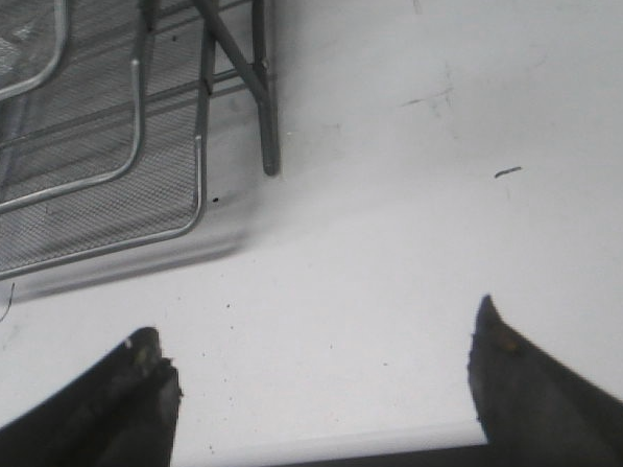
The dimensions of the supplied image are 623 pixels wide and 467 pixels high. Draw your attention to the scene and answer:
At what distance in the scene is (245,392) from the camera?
1.012 ft

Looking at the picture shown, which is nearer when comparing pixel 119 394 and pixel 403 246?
pixel 119 394

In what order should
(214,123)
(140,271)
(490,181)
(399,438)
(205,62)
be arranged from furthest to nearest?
(214,123)
(140,271)
(205,62)
(490,181)
(399,438)

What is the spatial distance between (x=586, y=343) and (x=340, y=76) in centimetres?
23.9

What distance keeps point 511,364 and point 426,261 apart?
209 millimetres

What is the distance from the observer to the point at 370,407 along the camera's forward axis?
0.278 meters

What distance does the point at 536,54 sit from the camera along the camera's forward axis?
0.323 m

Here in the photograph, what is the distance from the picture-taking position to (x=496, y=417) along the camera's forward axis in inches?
3.94

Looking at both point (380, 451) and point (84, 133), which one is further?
point (84, 133)

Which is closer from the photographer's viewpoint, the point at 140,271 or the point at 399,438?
the point at 399,438

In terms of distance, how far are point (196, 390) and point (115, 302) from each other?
0.101m

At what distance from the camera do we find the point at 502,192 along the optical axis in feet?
0.971

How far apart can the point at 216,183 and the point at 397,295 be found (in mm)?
165

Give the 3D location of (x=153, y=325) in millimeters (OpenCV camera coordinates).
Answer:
(-108, 63, 354)

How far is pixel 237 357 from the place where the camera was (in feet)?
1.047

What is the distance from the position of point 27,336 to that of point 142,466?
1.149 ft

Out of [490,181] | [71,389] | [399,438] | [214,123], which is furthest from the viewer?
[214,123]

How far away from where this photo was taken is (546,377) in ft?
0.279

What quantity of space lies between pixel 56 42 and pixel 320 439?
0.776 ft

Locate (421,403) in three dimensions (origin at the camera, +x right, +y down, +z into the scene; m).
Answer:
(0.056, 0.088, 0.269)

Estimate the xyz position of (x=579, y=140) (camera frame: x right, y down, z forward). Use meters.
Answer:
(0.151, -0.052, 0.291)

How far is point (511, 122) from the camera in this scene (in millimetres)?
311

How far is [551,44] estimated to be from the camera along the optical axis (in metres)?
0.322
